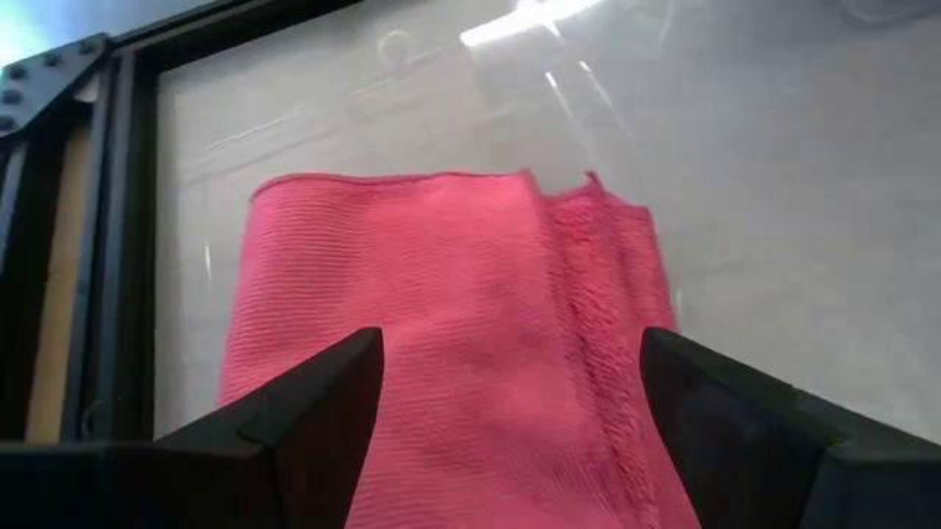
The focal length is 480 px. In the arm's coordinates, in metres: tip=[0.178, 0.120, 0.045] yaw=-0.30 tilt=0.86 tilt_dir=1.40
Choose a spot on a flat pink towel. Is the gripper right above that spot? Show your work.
Flat pink towel: pixel (440, 353)
Where the gripper would land: (530, 403)
Gap right in the picture ≈ -0.029 m
Gap up in the picture ≈ 0.017 m
Picture right, in the arm's axes = (cos(yaw), sin(yaw)) = (cos(-0.30), sin(-0.30)) = (0.955, -0.296)
Picture up, in the arm's axes = (-sin(yaw), cos(yaw)) = (0.296, 0.955)
Move = gap right × picture right + gap up × picture up = -0.029 × (0.955, -0.296) + 0.017 × (0.296, 0.955) = (-0.023, 0.025) m
New position = tip + move = (0.178, 0.120) + (-0.023, 0.025) = (0.155, 0.145) m
Distance to move = √((-0.023)² + 0.025²) = 0.034 m
Lined up (within 0.02 m)? 0.034 ≥ 0.02, so no
